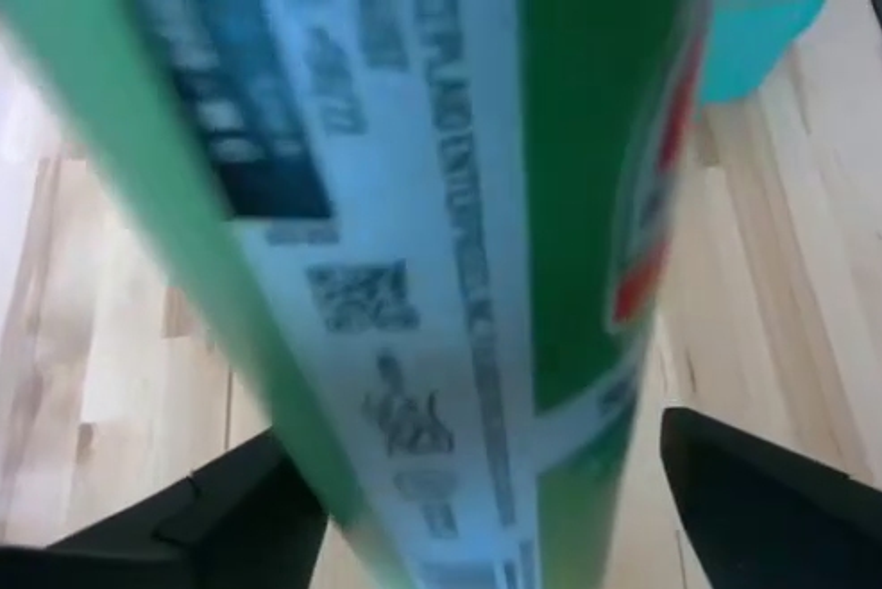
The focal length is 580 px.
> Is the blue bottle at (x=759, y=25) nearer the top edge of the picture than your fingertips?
Yes.
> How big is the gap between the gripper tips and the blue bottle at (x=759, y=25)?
Roughly 25.7 cm.
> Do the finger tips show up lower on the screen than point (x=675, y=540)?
No.
